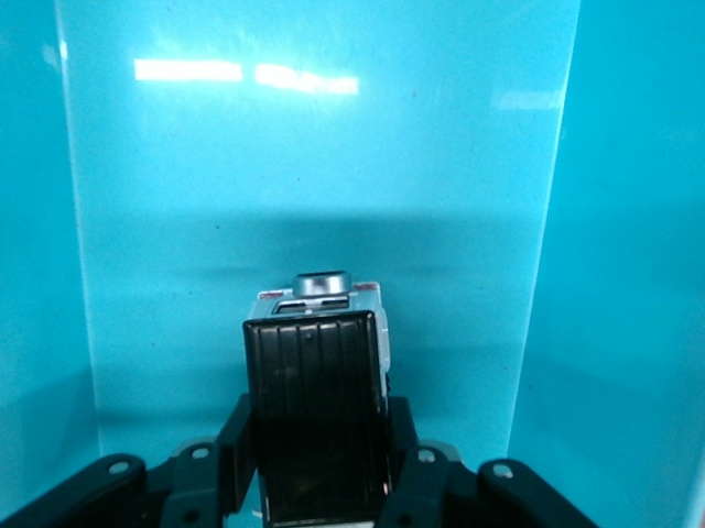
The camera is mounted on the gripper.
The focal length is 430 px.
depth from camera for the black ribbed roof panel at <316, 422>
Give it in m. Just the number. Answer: 0.137
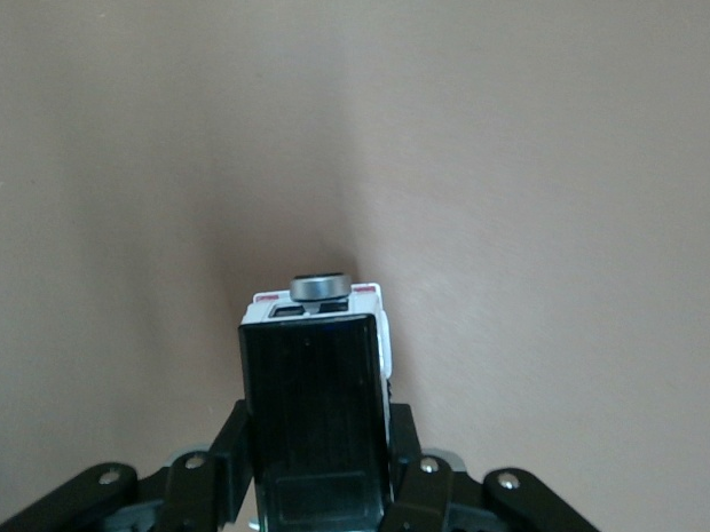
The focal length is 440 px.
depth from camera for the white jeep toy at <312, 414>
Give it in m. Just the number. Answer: 0.138
